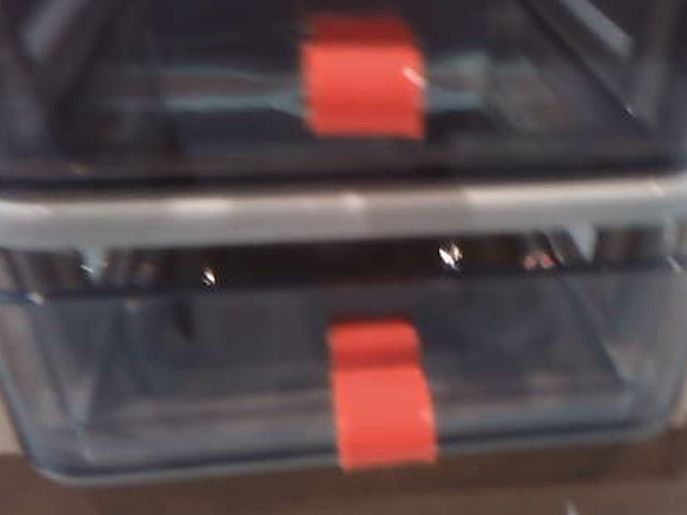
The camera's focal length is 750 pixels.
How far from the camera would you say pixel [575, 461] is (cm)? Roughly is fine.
17 centimeters.

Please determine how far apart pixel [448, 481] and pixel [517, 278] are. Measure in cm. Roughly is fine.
It's about 6 centimeters.

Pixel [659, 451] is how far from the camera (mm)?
Around 172 millimeters.

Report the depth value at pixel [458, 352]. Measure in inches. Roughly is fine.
Maybe 6 inches.

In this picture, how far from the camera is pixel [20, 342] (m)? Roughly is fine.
Approximately 0.14 meters.

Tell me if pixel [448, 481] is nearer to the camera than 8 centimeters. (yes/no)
No.

